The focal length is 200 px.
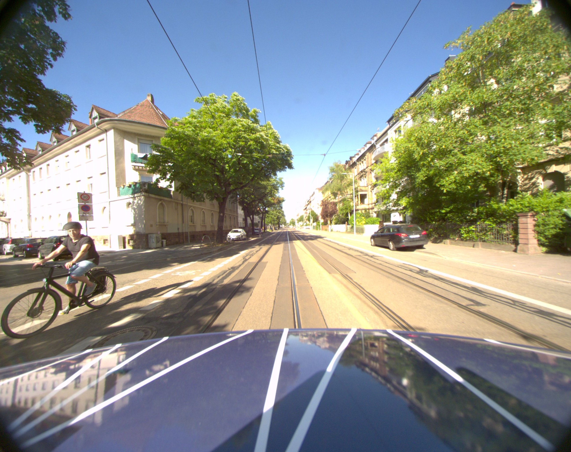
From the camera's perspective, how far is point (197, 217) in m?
23.0

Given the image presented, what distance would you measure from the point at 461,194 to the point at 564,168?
20.0 feet

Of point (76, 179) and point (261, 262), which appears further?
point (76, 179)

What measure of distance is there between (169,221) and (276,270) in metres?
14.1

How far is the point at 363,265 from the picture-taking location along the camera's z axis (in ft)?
26.9

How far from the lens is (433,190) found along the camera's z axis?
1199 centimetres

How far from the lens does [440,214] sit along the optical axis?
14.0 metres

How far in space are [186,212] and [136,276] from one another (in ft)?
45.8

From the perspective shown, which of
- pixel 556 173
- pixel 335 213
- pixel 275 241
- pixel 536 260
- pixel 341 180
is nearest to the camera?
pixel 536 260

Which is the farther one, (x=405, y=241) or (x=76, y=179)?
(x=76, y=179)

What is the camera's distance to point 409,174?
12624 mm

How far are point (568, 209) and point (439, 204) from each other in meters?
5.97

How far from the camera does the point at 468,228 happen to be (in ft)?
35.8

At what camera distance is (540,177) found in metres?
12.4

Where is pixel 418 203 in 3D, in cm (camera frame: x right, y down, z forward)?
(872, -164, 1328)

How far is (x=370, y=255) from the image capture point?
36.4 feet

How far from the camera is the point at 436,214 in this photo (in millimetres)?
13713

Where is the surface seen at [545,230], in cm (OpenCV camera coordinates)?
(1021, 8, 791)

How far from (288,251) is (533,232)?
1136cm

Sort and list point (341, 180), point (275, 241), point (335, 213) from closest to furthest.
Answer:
1. point (275, 241)
2. point (341, 180)
3. point (335, 213)

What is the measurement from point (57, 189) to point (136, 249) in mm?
16777

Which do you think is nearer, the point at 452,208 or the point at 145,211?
the point at 452,208

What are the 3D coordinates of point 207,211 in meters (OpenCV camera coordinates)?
(-10.30, -2.09, 25.98)
